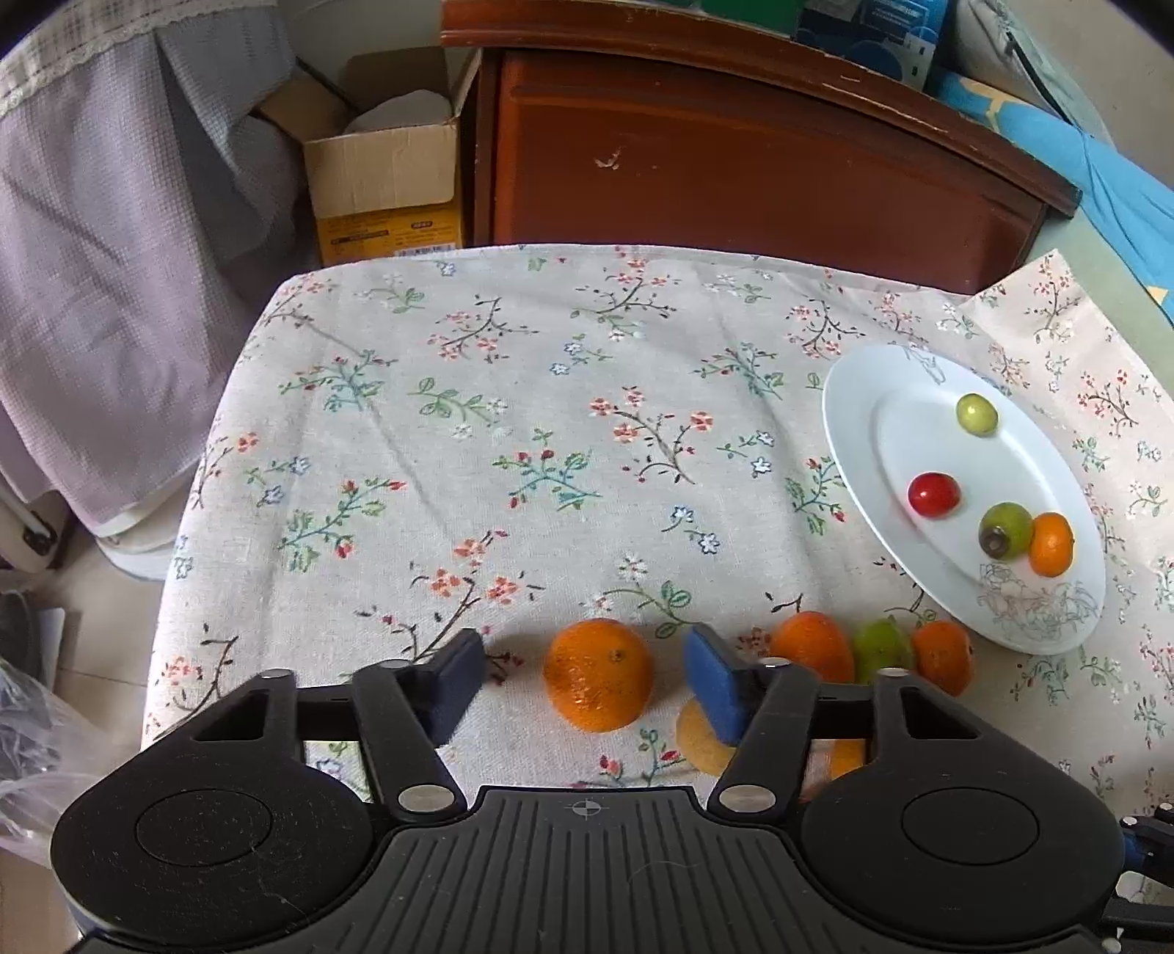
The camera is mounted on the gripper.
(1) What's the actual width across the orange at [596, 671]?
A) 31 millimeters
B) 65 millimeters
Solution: A
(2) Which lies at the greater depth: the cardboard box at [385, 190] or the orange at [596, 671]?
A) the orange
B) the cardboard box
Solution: B
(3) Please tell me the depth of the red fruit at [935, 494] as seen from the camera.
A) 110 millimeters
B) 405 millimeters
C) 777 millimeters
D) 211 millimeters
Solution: D
